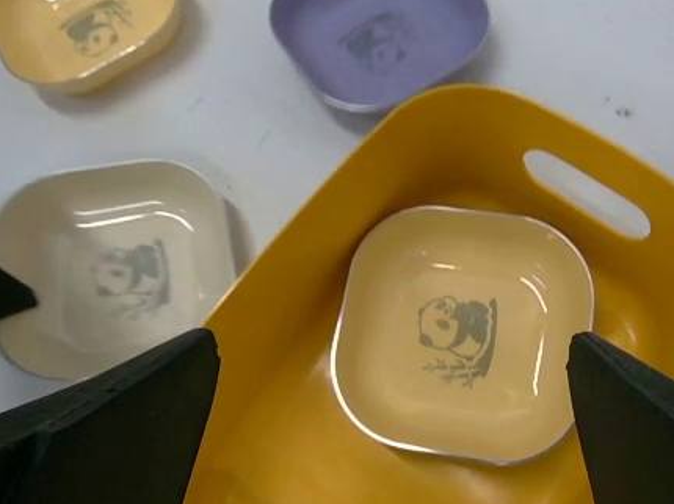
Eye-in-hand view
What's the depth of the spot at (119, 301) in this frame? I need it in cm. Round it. The spot at (119, 301) is at a depth of 44 centimetres.
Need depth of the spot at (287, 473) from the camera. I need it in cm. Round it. The spot at (287, 473) sits 38 centimetres from the camera.
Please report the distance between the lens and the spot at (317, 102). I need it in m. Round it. The spot at (317, 102) has a depth from the camera of 0.47 metres.
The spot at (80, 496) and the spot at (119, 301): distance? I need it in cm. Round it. The distance of the spot at (80, 496) from the spot at (119, 301) is about 36 centimetres.
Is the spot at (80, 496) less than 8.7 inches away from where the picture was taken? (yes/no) Yes.
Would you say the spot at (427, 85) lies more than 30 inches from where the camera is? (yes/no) No.
